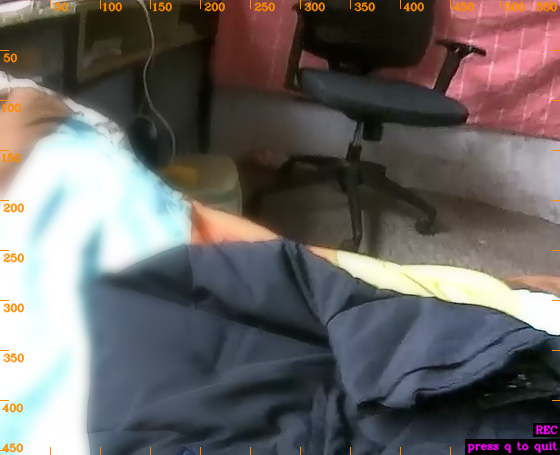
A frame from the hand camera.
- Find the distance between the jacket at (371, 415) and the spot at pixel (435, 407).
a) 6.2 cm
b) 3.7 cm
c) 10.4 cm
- b)
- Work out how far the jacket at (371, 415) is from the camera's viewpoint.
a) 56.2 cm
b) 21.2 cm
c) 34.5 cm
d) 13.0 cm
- b)
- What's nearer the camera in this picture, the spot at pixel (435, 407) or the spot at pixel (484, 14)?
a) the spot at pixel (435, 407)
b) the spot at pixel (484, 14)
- a)
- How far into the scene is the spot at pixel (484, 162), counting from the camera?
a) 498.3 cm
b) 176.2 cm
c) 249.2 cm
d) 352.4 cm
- b)
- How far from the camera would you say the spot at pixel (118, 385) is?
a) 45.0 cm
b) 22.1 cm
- b)
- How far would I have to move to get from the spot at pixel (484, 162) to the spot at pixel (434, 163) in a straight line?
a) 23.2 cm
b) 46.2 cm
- a)
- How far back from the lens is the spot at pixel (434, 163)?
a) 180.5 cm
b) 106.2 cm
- a)
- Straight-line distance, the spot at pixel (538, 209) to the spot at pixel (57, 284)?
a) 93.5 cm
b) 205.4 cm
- b)
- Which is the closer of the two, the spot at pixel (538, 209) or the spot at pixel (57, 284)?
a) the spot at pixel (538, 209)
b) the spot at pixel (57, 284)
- b)
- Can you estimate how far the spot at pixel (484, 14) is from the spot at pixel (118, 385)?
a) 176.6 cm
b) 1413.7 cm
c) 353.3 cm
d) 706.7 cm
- a)
